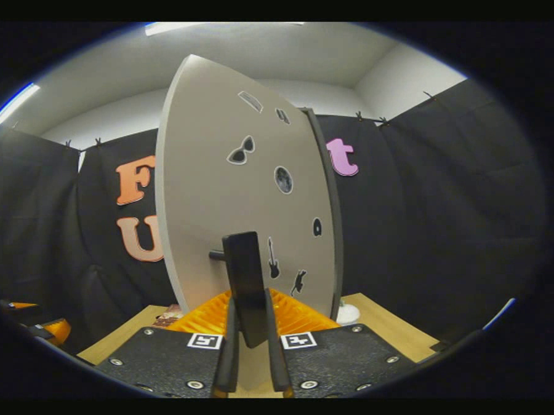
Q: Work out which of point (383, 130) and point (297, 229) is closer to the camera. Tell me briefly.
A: Between point (383, 130) and point (297, 229), the one closer to the camera is point (297, 229).
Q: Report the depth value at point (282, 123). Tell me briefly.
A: The z-distance from the camera to point (282, 123) is 22.2 centimeters.
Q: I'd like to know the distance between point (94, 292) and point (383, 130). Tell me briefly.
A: distance from point (94, 292) to point (383, 130) is roughly 188.1 centimeters
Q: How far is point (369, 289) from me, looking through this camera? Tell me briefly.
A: Point (369, 289) appears at a camera distance of 77.7 centimeters.
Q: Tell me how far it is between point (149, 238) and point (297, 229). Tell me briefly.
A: The real-world distance between point (149, 238) and point (297, 229) is approximately 80.4 centimeters.
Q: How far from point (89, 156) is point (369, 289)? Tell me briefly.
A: The real-world distance between point (369, 289) and point (89, 156) is approximately 169.6 centimeters.
